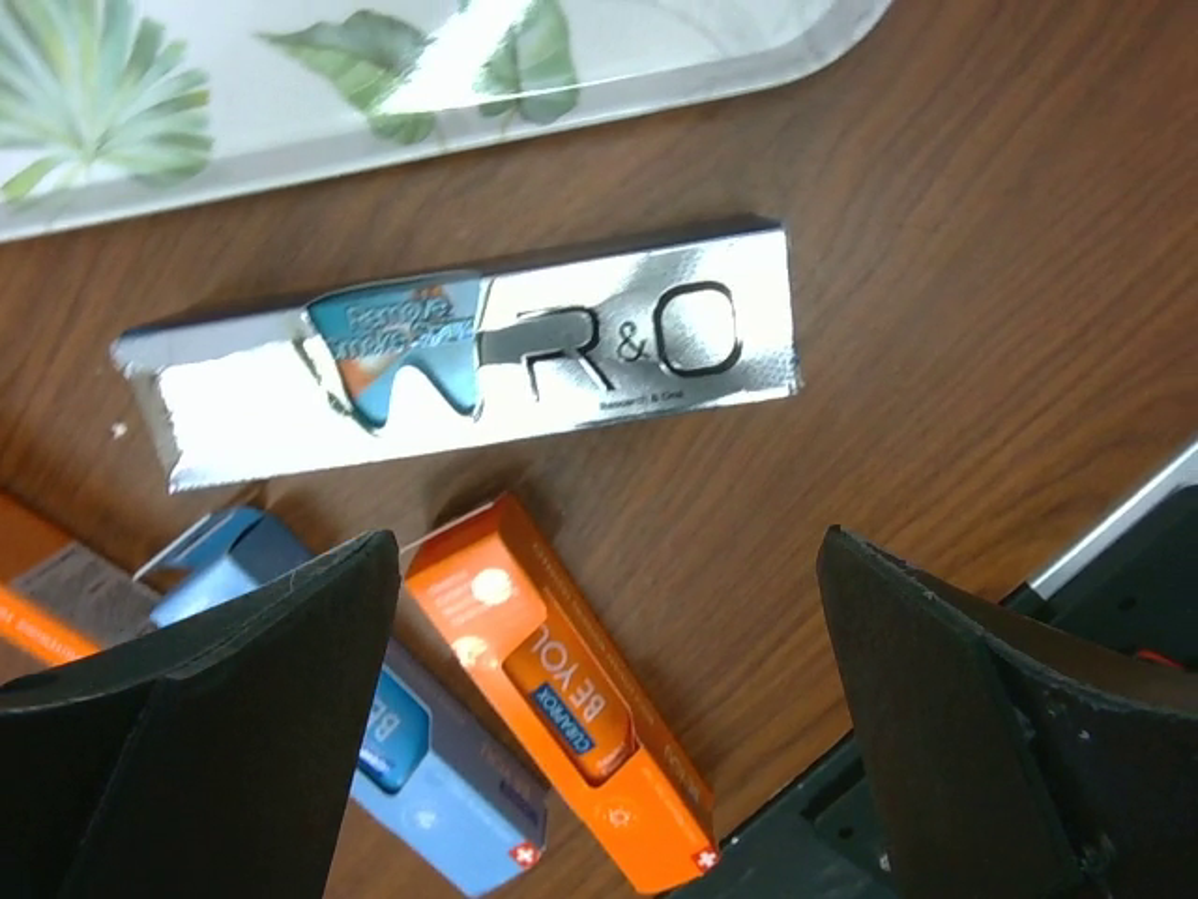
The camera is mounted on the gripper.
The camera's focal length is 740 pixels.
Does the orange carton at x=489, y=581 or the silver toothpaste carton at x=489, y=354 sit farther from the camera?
orange carton
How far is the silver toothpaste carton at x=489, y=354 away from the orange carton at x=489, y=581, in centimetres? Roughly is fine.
7
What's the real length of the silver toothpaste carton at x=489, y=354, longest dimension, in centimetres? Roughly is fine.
18
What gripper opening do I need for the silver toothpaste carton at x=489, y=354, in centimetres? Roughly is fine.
5
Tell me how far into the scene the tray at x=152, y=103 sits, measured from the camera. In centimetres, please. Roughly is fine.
21
